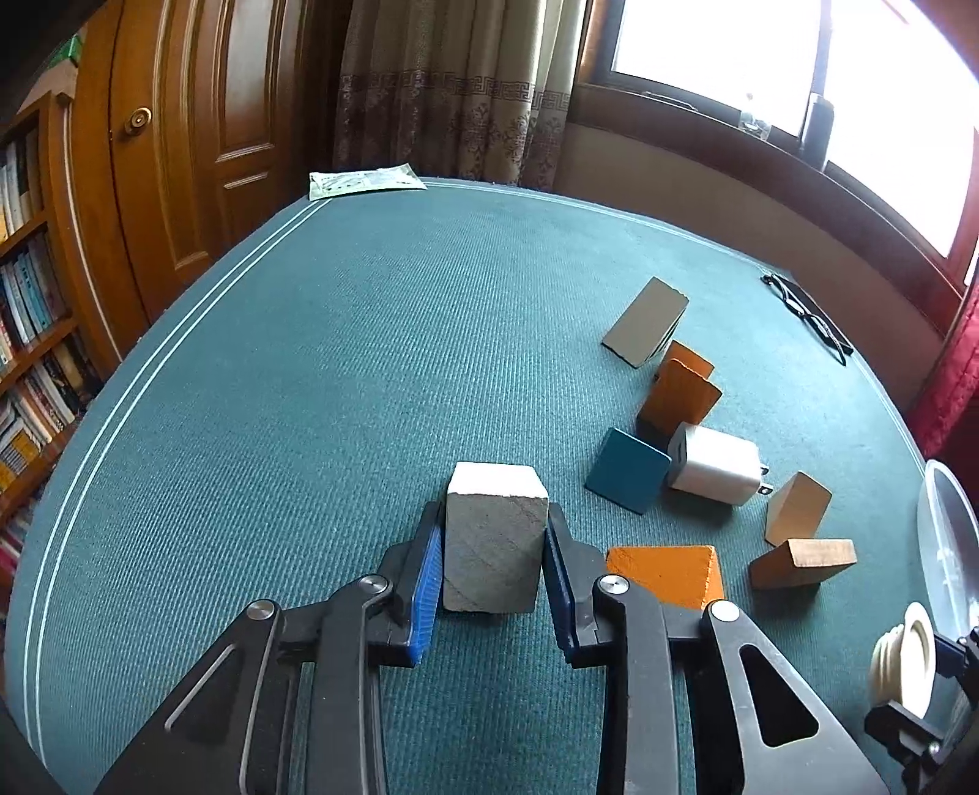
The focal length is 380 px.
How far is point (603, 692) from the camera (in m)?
0.095
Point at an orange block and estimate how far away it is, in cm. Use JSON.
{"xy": [681, 395], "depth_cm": 15.9}
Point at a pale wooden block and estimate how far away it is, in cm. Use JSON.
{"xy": [494, 503], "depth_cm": 10.4}
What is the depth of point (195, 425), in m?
0.139
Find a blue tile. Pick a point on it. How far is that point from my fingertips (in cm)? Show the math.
Where the fingertips would meet: pixel (488, 510), depth ≈ 13.1 cm
Blue tile: pixel (627, 473), depth ≈ 14.5 cm
Forward = object depth − fingertip depth = 14.5 − 13.1 = 1.4 cm
Right of the fingertips ≈ 5.7 cm
Down from the fingertips ≈ -1.0 cm
Straight-line distance = √(forward² + right² + down²) = √(1.4² + 5.7² + (-1.0)²) = 6.0 cm
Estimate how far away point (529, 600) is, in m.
0.104
